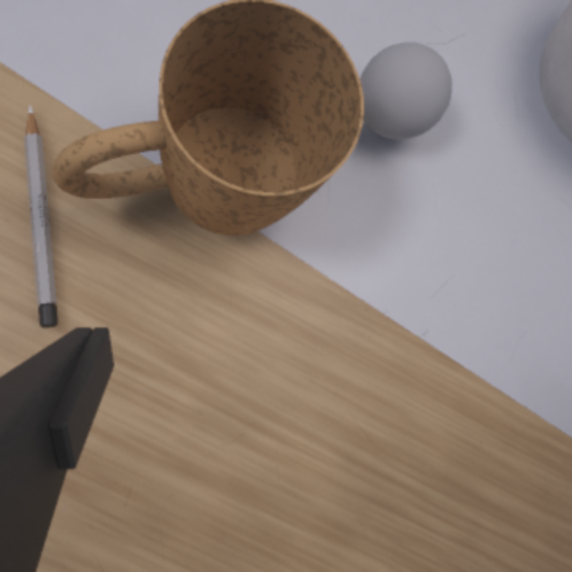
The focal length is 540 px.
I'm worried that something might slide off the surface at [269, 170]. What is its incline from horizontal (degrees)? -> 0
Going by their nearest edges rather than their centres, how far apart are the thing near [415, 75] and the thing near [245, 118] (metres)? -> 0.032
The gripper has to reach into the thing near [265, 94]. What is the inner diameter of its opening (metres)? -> 0.068
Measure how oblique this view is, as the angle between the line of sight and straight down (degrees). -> 17
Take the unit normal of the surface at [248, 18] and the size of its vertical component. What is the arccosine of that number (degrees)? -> 90
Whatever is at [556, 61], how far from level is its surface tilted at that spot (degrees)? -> 75
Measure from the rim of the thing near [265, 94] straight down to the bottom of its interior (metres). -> 0.069
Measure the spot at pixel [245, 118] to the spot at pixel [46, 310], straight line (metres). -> 0.124
